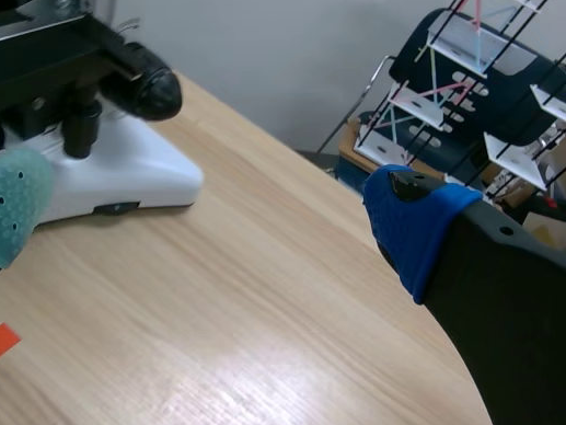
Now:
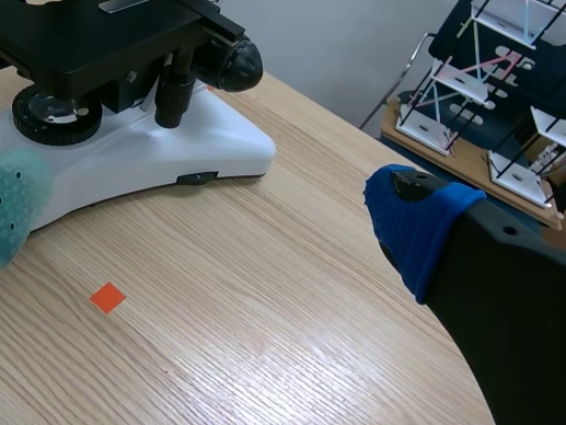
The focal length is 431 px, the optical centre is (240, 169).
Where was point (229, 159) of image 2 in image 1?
[151, 189]
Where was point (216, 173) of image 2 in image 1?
[137, 203]
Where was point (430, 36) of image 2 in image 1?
[391, 59]
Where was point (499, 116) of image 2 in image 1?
[456, 140]
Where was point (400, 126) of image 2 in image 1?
[358, 147]
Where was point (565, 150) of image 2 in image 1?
[516, 176]
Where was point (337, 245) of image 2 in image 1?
[263, 281]
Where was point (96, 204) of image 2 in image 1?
hidden
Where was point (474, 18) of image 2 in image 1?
[430, 44]
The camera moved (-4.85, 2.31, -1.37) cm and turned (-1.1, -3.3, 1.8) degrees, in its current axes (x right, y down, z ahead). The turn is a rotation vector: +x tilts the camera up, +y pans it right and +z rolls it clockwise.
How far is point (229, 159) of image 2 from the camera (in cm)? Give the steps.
Match in image 1: (151, 189)
Lens distortion: small
Corrected for the turn = (151, 189) rotated by (1.1, 3.3, -1.8) degrees = (177, 183)
Disparity in x = 177 − 229 = -52 px
Pixels from centre = 177 − 240 = -63 px
Depth = (focal length × move right − pixels from centre × move ahead) ÷ disparity = (431 × (-4.85) − (-63) × (-1.37)) ÷ (-52) = (-2090.35 − 86.31) ÷ (-52) = -2176.66 ÷ (-52) = 41.9 cm
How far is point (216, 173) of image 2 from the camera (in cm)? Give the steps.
Match in image 1: (137, 203)
Lens distortion: small
Corrected for the turn = (137, 203) rotated by (1.1, 3.3, -1.8) degrees = (164, 197)
Disparity in x = 164 − 216 = -52 px
Pixels from centre = 164 − 240 = -76 px
Depth = (focal length × move right − pixels from centre × move ahead) ÷ disparity = (431 × (-4.85) − (-76) × (-1.37)) ÷ (-52) = (-2090.35 − 104.12) ÷ (-52) = -2194.47 ÷ (-52) = 42.2 cm
